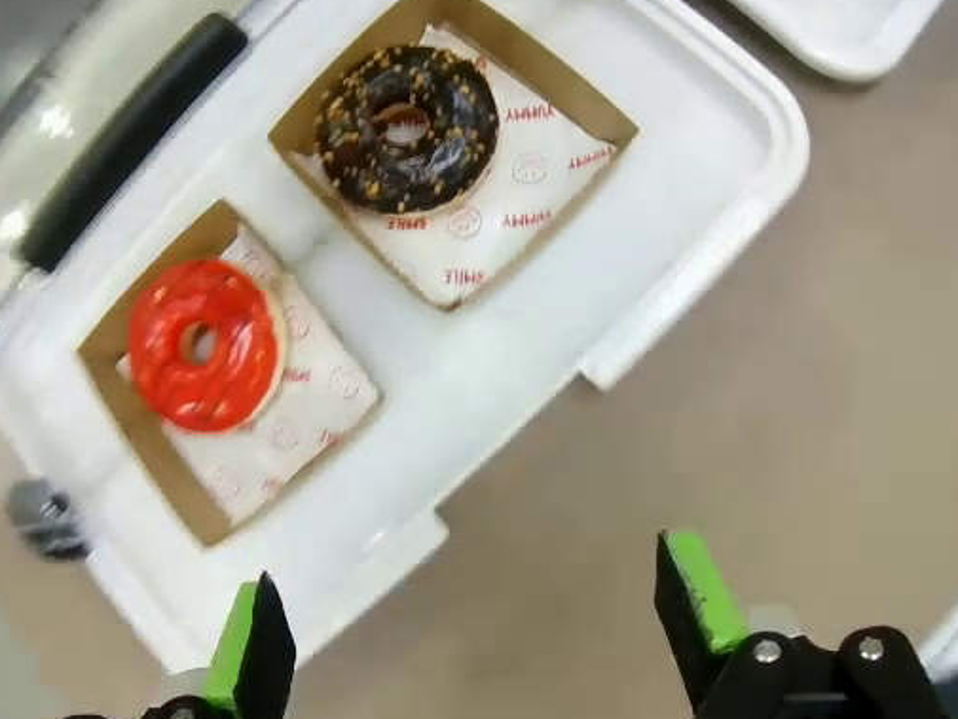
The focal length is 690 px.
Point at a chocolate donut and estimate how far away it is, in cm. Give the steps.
Location: (414, 86)
Edge pixels: (317, 129), (497, 129)
Apparent size = 497 − 317 = 180 px
Physical size ≈ 9.0 cm
Distance from the camera = focal length × physical size / apparent size = 690 × 9.0 / 180 = 34.5 cm
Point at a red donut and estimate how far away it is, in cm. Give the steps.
Location: (203, 294)
Edge pixels: (206, 260), (206, 431)
Apparent size = 431 − 260 = 171 px
Physical size ≈ 8.9 cm
Distance from the camera = focal length × physical size / apparent size = 690 × 8.9 / 171 = 35.9 cm
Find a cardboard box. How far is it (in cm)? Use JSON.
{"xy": [435, 0], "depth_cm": 33.4}
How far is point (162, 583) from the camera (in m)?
0.373
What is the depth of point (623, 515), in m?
0.327
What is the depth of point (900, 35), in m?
0.272
